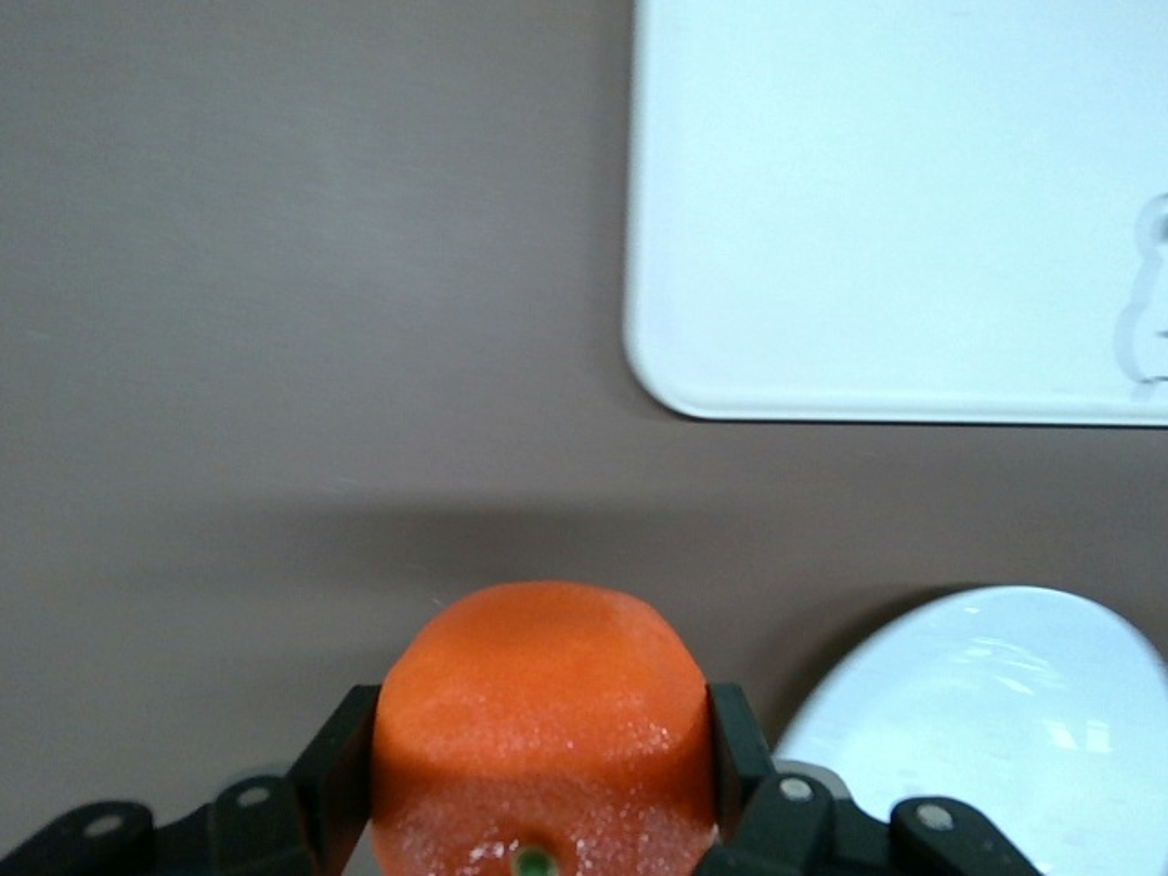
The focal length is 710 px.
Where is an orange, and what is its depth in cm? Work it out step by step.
Pixel: (541, 730)
Endpoints: (375, 729), (709, 729)
Size in the image = 709 - 375 = 334 px
Physical size ≈ 6.3 cm
Depth = focal length × physical size / size in the image = 710 × 6.3 / 334 = 13.4 cm
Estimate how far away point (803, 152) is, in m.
0.278
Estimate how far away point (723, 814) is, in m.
0.126
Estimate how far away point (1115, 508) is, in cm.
33.6
